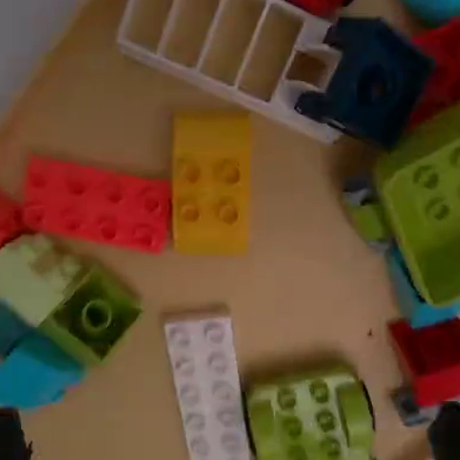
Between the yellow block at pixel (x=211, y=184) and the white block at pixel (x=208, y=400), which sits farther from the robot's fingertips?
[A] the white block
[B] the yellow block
A

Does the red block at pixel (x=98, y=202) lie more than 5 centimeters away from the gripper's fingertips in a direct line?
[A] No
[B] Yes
B

